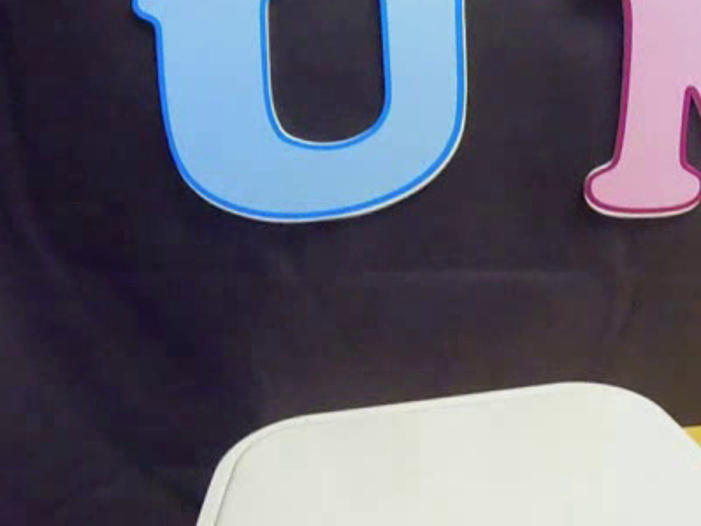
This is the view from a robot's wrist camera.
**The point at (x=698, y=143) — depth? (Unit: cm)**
44 cm

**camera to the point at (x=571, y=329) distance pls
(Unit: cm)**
55 cm

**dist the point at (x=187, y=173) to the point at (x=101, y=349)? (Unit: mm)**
282 mm

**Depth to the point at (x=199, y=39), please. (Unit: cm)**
48 cm

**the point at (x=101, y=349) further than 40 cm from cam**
yep

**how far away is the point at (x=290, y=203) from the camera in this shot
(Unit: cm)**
52 cm

